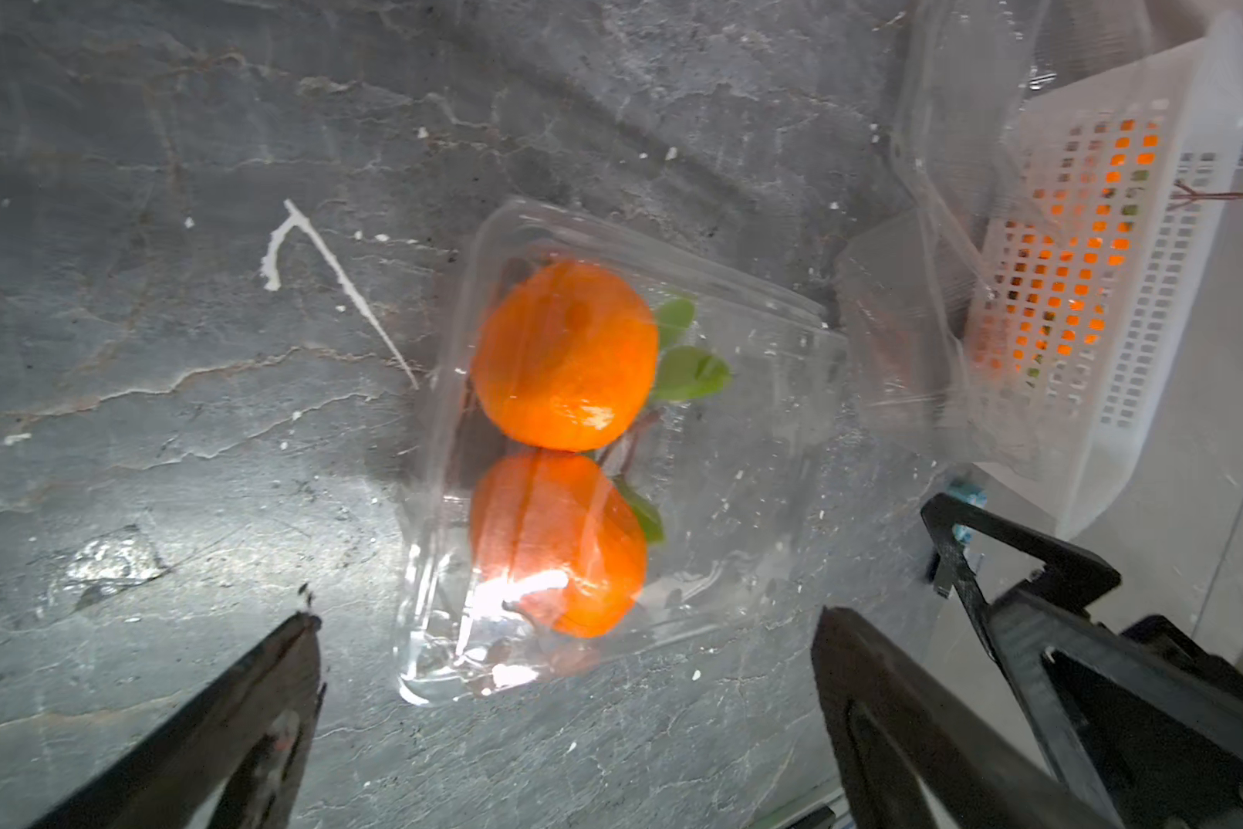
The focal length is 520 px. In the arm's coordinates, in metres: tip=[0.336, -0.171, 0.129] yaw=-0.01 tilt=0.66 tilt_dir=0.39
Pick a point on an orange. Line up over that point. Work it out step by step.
Orange: at (567, 346)
Spot straight below the gripper: (387, 443)
Gap right in the image ≈ 0.038 m
Gap up in the image ≈ 0.038 m
Image right, in the arm's axes = (cos(yaw), sin(yaw)) = (cos(-0.01), sin(-0.01)) = (1.000, -0.010)
Image up, in the arm's axes = (-sin(yaw), cos(yaw)) = (0.010, 1.000)
Move = gap right · image right + gap up · image up = 0.038 · (1.000, -0.010) + 0.038 · (0.010, 1.000) = (0.038, 0.038) m
Goal = tip + move = (0.336, -0.171) + (0.038, 0.038) = (0.374, -0.133) m
Length of the move = √(0.038² + 0.038²) = 0.054 m
Already lined up (within 0.02 m)? 0.054 ≥ 0.02, so no
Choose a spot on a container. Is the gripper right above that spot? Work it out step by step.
Container: at (716, 459)
Spot straight below the gripper: (387, 443)
Gap right in the image ≈ 0.182 m
Gap up in the image ≈ -0.052 m
Image right, in the arm's axes = (cos(yaw), sin(yaw)) = (cos(-0.01), sin(-0.01)) = (1.000, -0.010)
Image up, in the arm's axes = (-sin(yaw), cos(yaw)) = (0.010, 1.000)
Move = gap right · image right + gap up · image up = 0.182 · (1.000, -0.010) + (-0.052) · (0.010, 1.000) = (0.181, -0.054) m
Goal = tip + move = (0.336, -0.171) + (0.181, -0.054) = (0.517, -0.225) m
Length of the move = √(0.181² + (-0.054)²) = 0.189 m
Lined up (within 0.02 m)? 0.189 ≥ 0.02, so no
